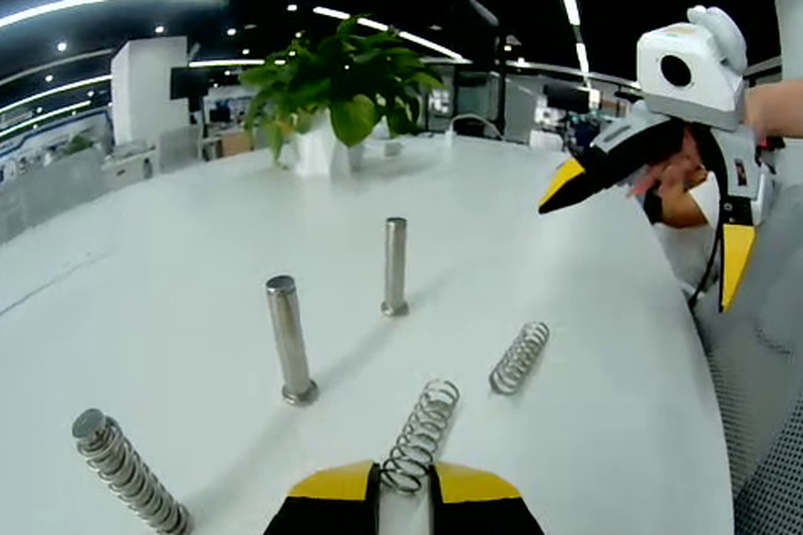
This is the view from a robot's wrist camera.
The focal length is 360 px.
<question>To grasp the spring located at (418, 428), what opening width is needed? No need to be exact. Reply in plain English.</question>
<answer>Best guess: 2 cm.</answer>
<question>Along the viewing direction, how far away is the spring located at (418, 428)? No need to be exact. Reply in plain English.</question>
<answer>Roughly 14 cm.</answer>
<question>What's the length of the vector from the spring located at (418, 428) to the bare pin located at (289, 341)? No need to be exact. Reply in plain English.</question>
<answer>Roughly 6 cm in a straight line.</answer>
